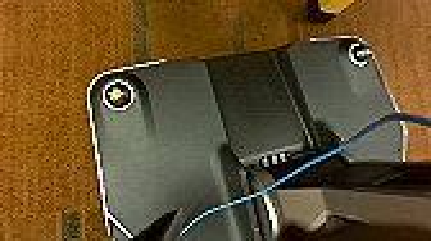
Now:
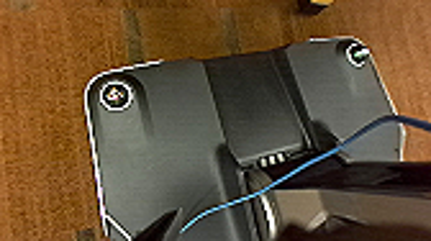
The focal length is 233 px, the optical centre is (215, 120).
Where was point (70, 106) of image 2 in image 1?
[70, 89]
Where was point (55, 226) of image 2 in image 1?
[41, 206]
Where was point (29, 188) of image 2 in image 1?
[20, 166]
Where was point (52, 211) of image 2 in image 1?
[40, 192]
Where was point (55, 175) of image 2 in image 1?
[47, 156]
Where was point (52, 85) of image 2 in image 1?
[54, 67]
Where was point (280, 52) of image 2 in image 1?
[283, 52]
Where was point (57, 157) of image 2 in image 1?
[51, 138]
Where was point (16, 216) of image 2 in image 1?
[4, 193]
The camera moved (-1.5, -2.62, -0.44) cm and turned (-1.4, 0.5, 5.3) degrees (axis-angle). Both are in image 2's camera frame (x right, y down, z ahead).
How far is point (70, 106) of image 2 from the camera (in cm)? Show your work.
Match in image 1: (70, 89)
Lens distortion: small
Corrected for the turn = (70, 89) rotated by (1.4, -0.5, -5.3) degrees = (64, 97)
Shift in y = 97 - 106 = -9 px, too small to triangulate
Depth by eye ~ 65.7 cm
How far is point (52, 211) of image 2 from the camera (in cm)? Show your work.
Match in image 1: (40, 192)
Lens distortion: small
Corrected for the turn = (40, 192) rotated by (1.4, -0.5, -5.3) degrees = (45, 202)
Shift in y = 202 - 211 = -9 px, too small to triangulate
Depth by eye ~ 61.6 cm
